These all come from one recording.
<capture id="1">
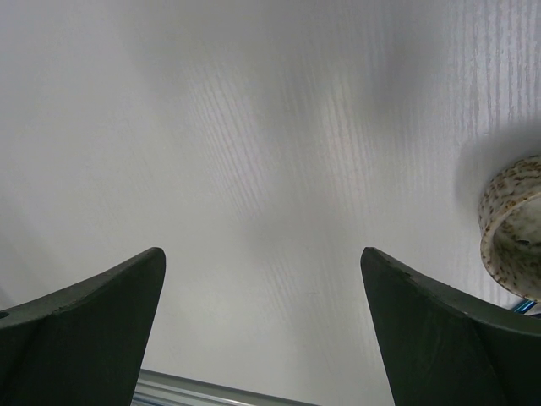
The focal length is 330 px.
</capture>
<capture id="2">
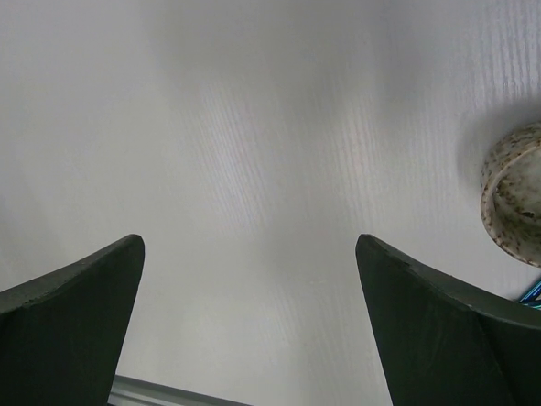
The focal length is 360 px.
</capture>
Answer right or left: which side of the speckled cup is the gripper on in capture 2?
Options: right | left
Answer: left
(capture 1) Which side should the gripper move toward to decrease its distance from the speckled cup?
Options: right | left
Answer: right
